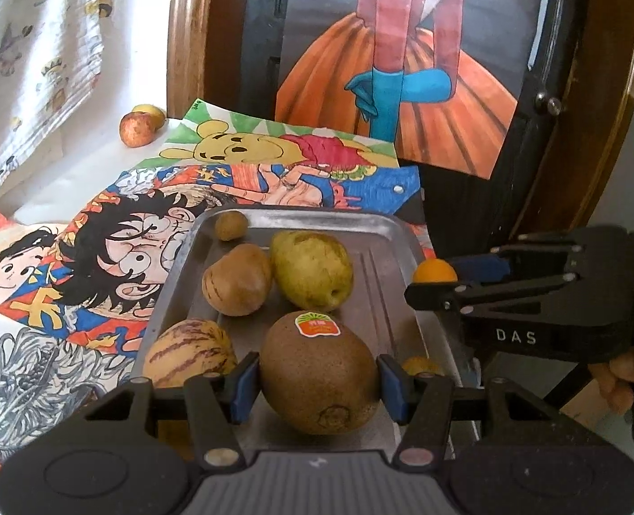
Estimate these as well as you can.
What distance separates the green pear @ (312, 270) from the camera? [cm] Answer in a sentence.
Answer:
The distance between the camera and the green pear @ (312, 270) comes out to 20.5 cm.
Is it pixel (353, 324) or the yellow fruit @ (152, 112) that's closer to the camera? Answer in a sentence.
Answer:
Of pixel (353, 324) and the yellow fruit @ (152, 112), nearest the camera position is pixel (353, 324).
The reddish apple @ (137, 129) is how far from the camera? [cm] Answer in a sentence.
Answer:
The distance between the camera and the reddish apple @ (137, 129) comes out to 43.8 cm.
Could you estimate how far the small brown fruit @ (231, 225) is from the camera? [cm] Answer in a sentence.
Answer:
In camera coordinates, the small brown fruit @ (231, 225) has a depth of 28.3 cm.
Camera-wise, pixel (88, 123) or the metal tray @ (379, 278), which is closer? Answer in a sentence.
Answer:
Between pixel (88, 123) and the metal tray @ (379, 278), the one that comes first in depth is the metal tray @ (379, 278).
